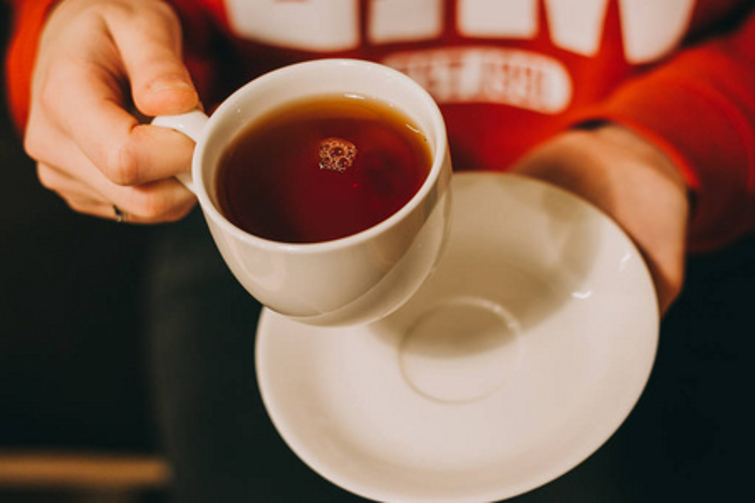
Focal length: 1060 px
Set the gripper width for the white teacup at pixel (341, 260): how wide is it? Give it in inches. 3.8 in
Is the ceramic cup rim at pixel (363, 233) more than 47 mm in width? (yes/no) yes
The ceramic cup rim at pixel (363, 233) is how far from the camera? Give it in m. 0.362 m
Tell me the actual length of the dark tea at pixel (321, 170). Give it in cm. 8.3 cm
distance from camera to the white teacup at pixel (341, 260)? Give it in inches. 14.4 in
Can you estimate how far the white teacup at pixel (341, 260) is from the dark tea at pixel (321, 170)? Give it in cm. 5.5 cm
